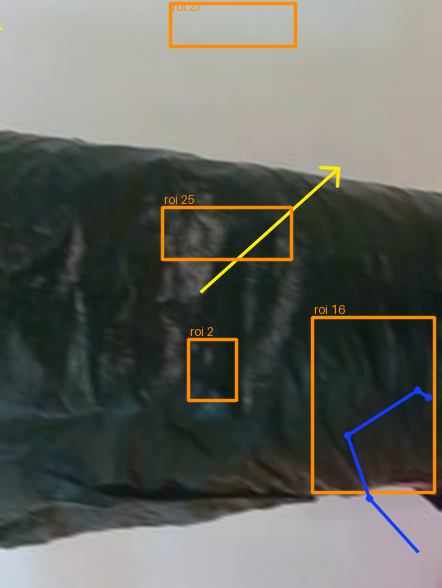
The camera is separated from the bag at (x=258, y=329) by 0.100 m.
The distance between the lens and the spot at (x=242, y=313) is 0.100 m.
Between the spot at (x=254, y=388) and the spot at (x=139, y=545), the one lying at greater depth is the spot at (x=139, y=545).
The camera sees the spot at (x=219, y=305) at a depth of 0.099 m.
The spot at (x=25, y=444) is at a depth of 0.093 m.
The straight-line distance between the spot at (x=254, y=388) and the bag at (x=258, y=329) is 0.007 m.
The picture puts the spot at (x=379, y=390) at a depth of 0.106 m.
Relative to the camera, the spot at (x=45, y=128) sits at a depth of 0.203 m.
